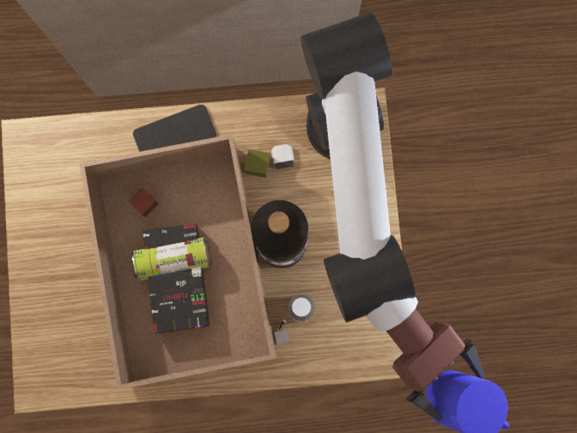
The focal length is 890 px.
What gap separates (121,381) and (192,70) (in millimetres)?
1151

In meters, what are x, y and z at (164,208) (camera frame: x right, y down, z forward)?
(-0.223, -0.015, 1.597)

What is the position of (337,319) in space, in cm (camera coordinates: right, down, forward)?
(8.8, 18.2, 157.1)

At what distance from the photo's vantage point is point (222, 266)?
158.2 centimetres

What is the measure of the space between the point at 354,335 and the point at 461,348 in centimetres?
28.8

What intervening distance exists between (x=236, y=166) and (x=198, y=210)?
0.150 metres

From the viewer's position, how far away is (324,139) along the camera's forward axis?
147.8 cm

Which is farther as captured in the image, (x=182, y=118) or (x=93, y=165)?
(x=182, y=118)

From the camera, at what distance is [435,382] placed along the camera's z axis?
4.479 feet

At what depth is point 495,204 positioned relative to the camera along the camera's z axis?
8.259ft

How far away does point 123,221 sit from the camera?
62.77 inches

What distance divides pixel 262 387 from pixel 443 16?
145.0 centimetres

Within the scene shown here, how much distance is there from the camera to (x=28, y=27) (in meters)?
2.596

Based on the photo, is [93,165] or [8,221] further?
[8,221]

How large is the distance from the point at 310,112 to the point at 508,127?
1.181 metres

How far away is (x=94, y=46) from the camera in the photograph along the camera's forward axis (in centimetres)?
214.4

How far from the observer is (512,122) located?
8.361 ft

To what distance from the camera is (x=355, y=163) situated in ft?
4.129

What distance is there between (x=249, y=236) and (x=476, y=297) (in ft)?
3.899

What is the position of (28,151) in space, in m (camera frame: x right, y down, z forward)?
(-0.471, -0.118, 1.615)
